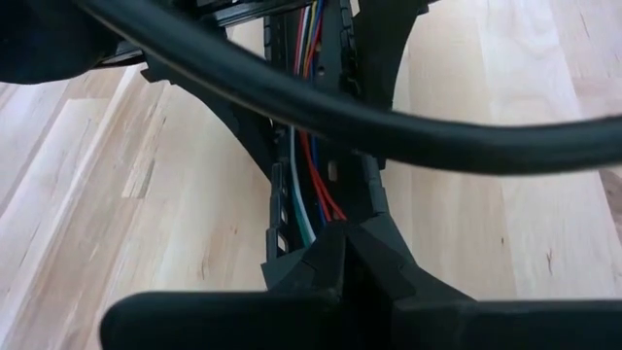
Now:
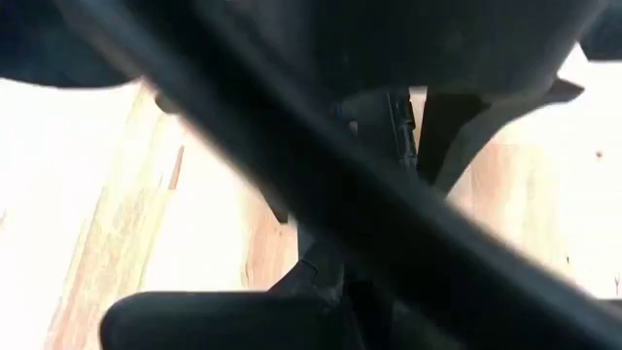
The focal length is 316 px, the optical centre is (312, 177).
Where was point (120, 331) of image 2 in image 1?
on the gripper
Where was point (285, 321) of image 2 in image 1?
on the gripper
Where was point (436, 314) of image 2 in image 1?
on the gripper
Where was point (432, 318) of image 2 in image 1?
on the gripper
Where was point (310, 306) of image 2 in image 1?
on the gripper
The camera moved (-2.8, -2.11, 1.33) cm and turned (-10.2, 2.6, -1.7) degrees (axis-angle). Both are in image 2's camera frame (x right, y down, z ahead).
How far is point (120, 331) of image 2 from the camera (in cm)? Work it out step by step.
Same point in image 1: it moves with the camera, so can't triangulate
Depth by eye: about 3.5 cm
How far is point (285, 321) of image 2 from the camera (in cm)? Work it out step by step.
Same point in image 1: it moves with the camera, so can't triangulate
Depth by eye: about 3.5 cm
